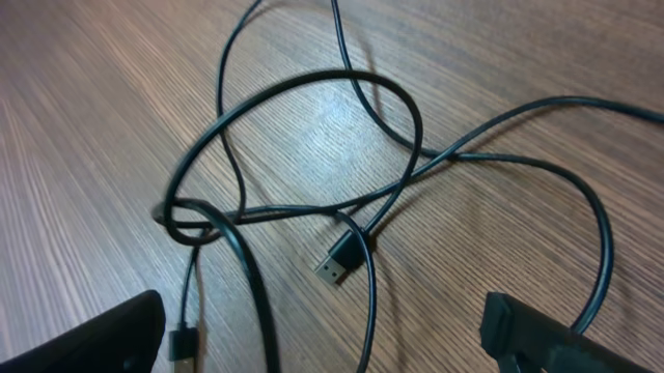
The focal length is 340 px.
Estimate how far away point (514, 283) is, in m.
0.153
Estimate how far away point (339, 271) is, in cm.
17.6
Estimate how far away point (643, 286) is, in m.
0.136
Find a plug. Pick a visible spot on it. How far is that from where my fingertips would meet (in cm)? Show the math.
Where the fingertips would meet: at (327, 309), depth ≈ 9.5 cm
Plug: at (344, 258), depth ≈ 17.4 cm
Forward = object depth − fingertip depth = 17.4 − 9.5 = 7.9 cm
Right of the fingertips ≈ 0.9 cm
Down from the fingertips ≈ 0.3 cm
Straight-line distance = √(forward² + right² + down²) = √(7.9² + 0.9² + 0.3²) = 8.0 cm
